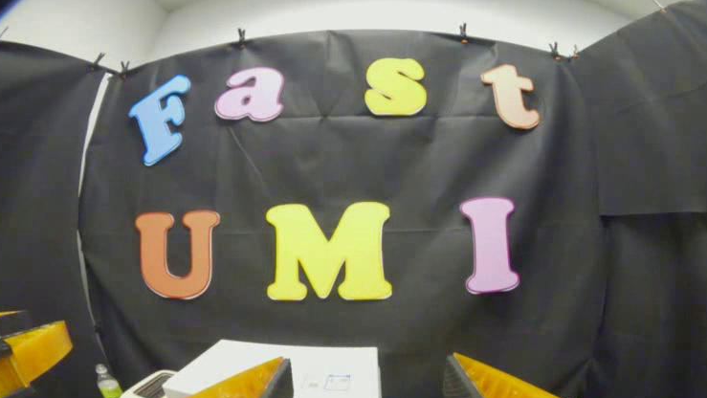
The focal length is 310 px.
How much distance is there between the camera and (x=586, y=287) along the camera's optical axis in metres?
0.721

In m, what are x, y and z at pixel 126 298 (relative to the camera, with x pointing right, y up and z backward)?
(-0.676, -0.297, -0.668)

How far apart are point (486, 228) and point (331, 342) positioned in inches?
23.33

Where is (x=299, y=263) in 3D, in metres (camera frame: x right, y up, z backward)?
(-0.155, -0.209, -0.851)

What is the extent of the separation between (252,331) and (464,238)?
2.292 feet

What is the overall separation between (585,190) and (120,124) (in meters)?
1.550

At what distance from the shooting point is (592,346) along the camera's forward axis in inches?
26.52

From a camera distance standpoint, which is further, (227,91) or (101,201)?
(227,91)

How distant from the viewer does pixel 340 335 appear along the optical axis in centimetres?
79.9

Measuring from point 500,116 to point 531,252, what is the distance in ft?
1.621

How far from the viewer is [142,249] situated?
72.7cm

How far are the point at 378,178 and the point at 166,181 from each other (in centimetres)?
64.8

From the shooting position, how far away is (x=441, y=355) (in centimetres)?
75.3

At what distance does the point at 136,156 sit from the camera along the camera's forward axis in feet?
2.556

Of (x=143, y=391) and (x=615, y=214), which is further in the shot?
(x=615, y=214)

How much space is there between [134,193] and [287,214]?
0.497m

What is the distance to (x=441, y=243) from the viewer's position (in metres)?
0.823

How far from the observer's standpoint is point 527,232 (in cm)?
79.8

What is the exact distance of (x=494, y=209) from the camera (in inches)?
32.34

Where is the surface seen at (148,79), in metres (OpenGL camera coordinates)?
(-0.736, 0.533, -0.845)
